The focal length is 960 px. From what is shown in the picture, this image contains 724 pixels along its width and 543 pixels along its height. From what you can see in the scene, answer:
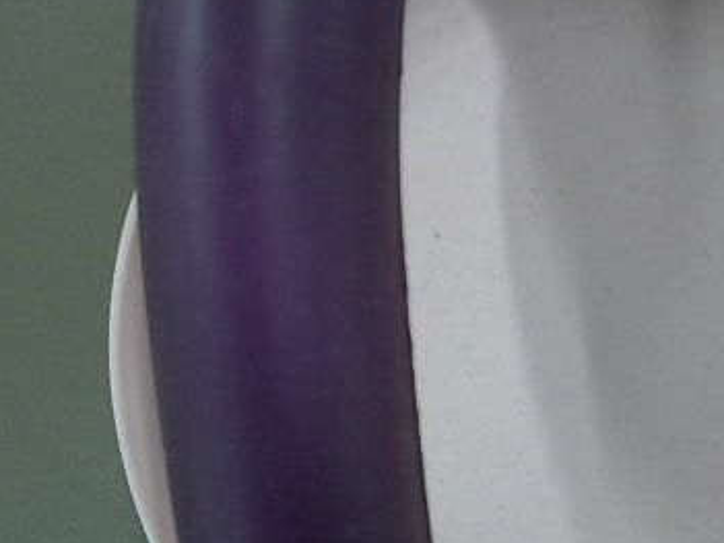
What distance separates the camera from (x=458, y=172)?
20.6 centimetres

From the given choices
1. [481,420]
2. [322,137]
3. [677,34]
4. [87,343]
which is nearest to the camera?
[322,137]

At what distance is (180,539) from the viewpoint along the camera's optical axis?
11.0cm

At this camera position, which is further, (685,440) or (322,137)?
(685,440)

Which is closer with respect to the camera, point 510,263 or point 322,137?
point 322,137

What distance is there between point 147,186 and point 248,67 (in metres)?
0.018

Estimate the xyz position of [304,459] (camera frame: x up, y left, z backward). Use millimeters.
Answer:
(-19, 6, -98)

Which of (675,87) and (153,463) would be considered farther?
(153,463)

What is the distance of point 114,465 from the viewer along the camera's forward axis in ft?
0.841

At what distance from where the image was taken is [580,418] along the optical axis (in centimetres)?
20.7

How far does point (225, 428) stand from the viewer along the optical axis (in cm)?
9.8

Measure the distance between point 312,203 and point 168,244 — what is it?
0.053ft

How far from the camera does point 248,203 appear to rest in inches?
3.72

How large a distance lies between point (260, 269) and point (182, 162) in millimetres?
14

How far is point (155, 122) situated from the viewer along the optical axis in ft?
0.322

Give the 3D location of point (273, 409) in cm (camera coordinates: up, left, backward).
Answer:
(-1.4, 0.9, -9.7)

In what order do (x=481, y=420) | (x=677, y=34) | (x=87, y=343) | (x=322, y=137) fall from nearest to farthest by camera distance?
(x=322, y=137) < (x=677, y=34) < (x=481, y=420) < (x=87, y=343)

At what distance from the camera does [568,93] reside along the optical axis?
0.646 feet

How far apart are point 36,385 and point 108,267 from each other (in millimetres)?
43

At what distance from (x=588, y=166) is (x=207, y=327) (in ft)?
0.397

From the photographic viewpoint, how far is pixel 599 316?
20.2cm

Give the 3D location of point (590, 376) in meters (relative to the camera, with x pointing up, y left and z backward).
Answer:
(-0.022, -0.048, -0.205)
